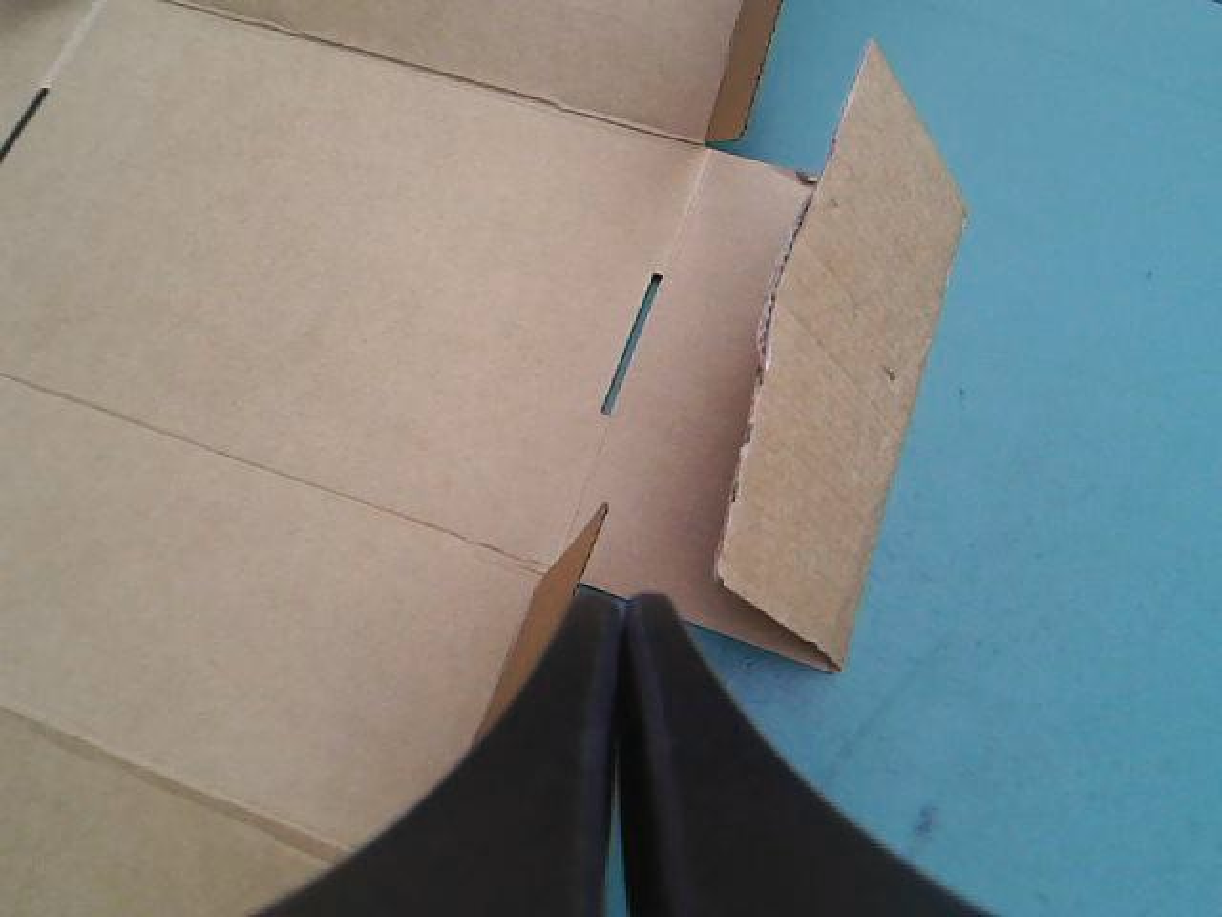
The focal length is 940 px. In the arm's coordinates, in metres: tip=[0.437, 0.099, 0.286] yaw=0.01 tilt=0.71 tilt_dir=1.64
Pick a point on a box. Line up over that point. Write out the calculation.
Box: at (384, 287)
Spot straight below the gripper: (635, 721)
Error right in the image ~ -0.099 m
Error up in the image ~ 0.158 m
Image right, in the arm's axes = (cos(yaw), sin(yaw)) = (cos(0.01), sin(0.01)) = (1.000, 0.010)
Image up, in the arm's axes = (-sin(yaw), cos(yaw)) = (-0.010, 1.000)
Move = error right * image right + error up * image up = -0.099 * (1.000, 0.010) + 0.158 * (-0.010, 1.000) = (-0.101, 0.157) m
Target = tip + move = (0.437, 0.099) + (-0.101, 0.157) = (0.336, 0.256) m
Length of the move = sqrt((-0.101)**2 + 0.157**2) = 0.187 m
Lined up before moving (within 0.02 m)? 0.187 >= 0.02, so no
